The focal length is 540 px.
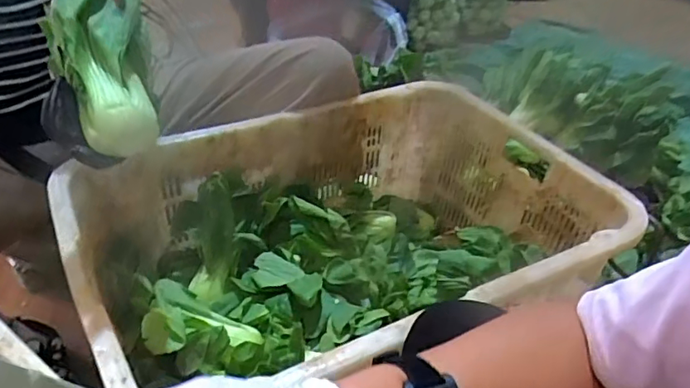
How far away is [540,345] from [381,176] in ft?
2.257

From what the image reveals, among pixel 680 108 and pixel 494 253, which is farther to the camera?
pixel 680 108

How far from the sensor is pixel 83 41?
0.484 meters

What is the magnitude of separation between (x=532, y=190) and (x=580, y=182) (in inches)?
3.57

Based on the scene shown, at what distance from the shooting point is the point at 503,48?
6.791 feet

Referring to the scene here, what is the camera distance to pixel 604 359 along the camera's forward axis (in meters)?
0.349

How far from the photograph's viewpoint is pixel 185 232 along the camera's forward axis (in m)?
0.846

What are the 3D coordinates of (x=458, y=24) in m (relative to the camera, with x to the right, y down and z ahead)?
(0.437, -0.653, 2.166)

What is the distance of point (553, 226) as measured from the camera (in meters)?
0.843

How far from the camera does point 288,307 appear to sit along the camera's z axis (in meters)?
0.754

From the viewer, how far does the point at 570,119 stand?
1220 millimetres

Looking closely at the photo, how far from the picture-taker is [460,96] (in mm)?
955

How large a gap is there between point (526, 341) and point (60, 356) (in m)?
0.689

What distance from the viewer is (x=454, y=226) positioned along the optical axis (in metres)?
1.049

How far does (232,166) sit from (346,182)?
264mm

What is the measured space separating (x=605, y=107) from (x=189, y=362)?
93.4 cm

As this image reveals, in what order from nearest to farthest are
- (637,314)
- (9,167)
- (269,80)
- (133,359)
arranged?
(637,314), (133,359), (9,167), (269,80)

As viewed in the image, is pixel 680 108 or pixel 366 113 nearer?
pixel 366 113

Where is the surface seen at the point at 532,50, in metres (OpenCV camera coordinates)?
(0.705, -0.536, 2.108)

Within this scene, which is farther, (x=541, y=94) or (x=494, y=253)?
(x=541, y=94)

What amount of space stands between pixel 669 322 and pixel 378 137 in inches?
26.95

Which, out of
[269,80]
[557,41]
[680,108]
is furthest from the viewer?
[557,41]

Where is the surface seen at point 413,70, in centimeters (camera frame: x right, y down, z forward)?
(15.4, -27.6, 125.2)
